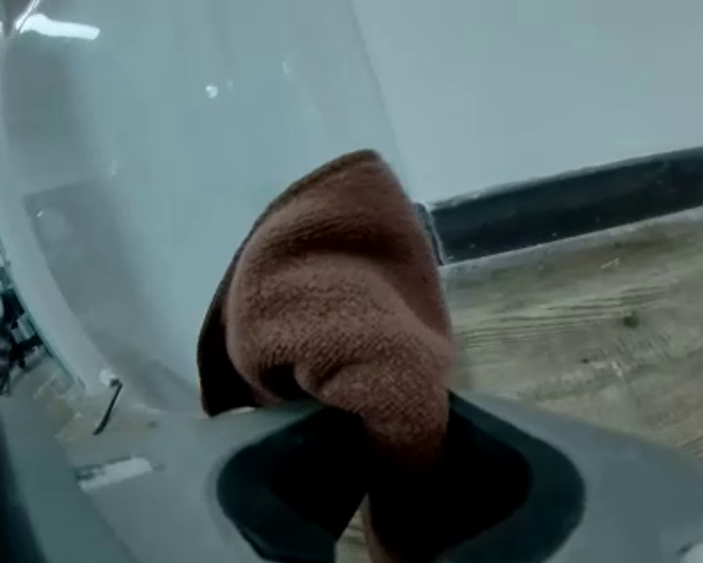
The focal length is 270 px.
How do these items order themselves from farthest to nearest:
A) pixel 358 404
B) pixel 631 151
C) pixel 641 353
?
pixel 631 151, pixel 641 353, pixel 358 404

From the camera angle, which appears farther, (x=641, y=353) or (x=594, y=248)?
(x=594, y=248)

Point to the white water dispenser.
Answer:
(137,151)

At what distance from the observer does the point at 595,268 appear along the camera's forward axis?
0.769 ft

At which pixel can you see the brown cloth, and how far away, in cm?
[340,301], 7.6 cm

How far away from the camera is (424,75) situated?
0.273m

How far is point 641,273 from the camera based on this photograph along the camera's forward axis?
0.623 feet

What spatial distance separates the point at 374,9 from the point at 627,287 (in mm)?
458

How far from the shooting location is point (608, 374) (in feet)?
0.480

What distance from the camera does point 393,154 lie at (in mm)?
339

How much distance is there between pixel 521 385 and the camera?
183 millimetres

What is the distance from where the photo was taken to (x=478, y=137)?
0.952ft

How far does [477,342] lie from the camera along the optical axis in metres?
0.240

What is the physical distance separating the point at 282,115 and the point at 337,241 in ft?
1.192

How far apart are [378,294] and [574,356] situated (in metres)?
0.211

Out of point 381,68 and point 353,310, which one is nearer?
point 353,310

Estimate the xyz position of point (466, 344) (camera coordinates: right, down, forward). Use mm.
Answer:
(111, 64, 245)

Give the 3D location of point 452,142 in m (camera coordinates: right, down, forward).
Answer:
(0.129, -0.184, 0.306)

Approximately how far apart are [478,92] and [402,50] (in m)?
0.114
